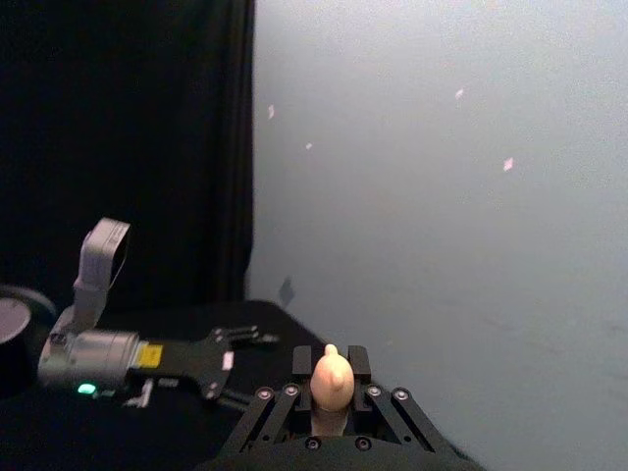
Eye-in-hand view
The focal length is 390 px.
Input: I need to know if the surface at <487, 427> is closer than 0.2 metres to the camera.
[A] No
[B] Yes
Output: A
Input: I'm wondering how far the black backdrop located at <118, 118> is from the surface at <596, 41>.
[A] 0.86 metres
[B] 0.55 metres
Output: A
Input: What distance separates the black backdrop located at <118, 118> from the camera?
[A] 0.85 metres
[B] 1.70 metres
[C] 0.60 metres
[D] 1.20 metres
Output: A
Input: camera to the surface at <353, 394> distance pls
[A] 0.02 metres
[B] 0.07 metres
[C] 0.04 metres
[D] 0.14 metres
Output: D
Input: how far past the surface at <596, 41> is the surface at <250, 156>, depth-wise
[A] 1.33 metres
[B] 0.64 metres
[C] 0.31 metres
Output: B
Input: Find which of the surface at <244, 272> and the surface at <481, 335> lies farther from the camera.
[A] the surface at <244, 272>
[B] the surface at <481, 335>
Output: A
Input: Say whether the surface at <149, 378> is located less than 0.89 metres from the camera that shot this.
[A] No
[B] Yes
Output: B
